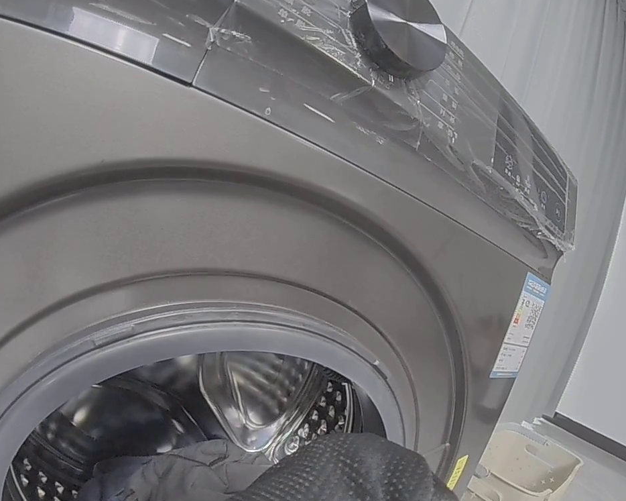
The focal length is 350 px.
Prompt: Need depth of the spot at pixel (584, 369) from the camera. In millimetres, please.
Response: ~1756 millimetres.

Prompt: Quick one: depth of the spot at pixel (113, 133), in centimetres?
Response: ~13.2 centimetres.

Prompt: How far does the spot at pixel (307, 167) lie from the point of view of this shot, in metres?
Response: ~0.172 metres.

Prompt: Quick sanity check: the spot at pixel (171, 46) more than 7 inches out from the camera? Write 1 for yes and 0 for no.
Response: 0

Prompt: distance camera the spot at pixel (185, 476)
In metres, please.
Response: ~0.315 metres.

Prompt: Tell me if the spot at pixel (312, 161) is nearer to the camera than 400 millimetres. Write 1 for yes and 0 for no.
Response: 1

